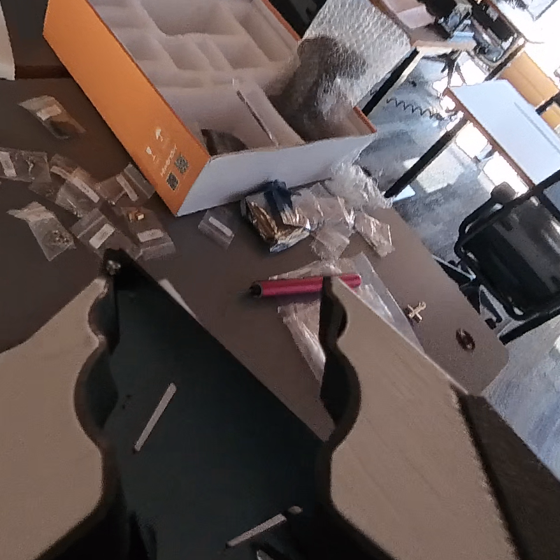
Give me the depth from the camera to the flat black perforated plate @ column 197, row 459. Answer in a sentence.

The estimated depth of the flat black perforated plate @ column 197, row 459 from the camera is 162mm.

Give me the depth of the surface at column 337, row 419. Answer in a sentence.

The estimated depth of the surface at column 337, row 419 from the camera is 110mm.

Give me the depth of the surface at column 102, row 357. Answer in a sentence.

The estimated depth of the surface at column 102, row 357 from the camera is 97mm.

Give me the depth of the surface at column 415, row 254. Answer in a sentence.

The estimated depth of the surface at column 415, row 254 from the camera is 796mm.

